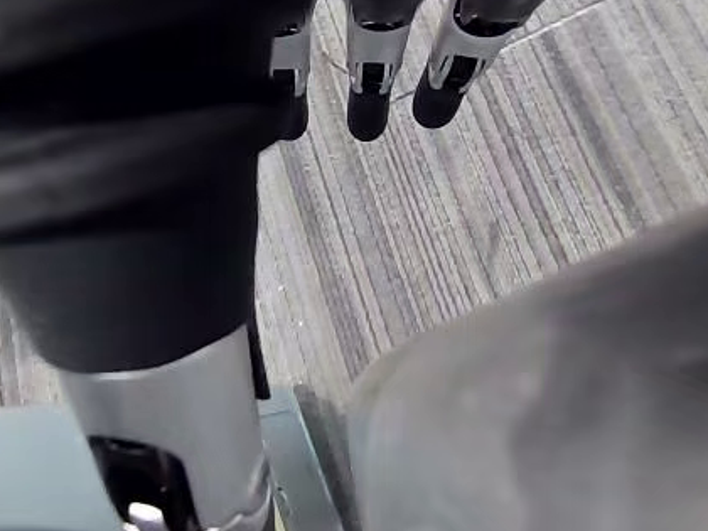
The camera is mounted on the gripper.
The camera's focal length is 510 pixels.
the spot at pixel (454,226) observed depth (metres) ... 0.577
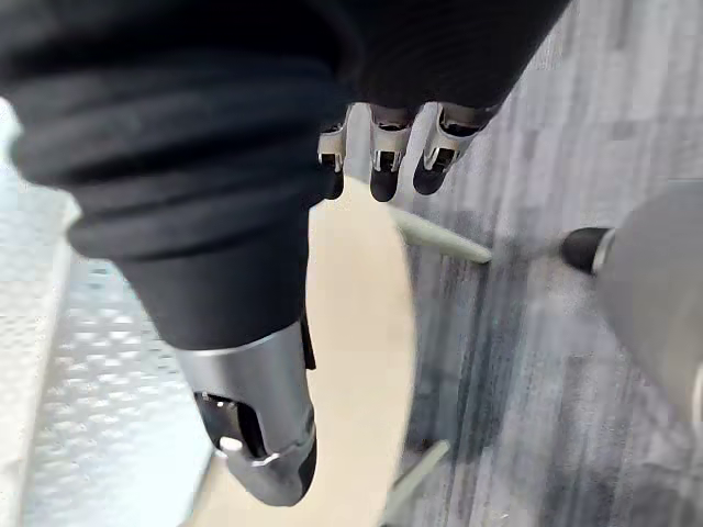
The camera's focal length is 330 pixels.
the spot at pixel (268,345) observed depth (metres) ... 0.062
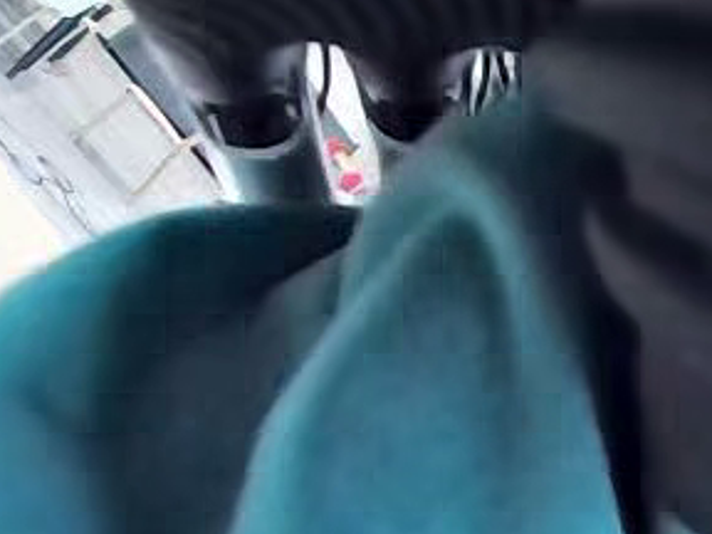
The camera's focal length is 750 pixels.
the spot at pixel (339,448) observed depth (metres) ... 0.066
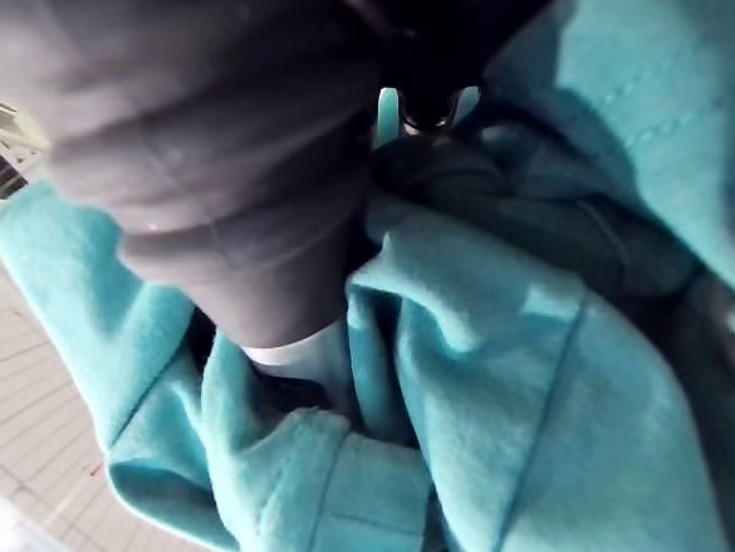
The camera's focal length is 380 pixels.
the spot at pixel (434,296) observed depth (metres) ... 0.064
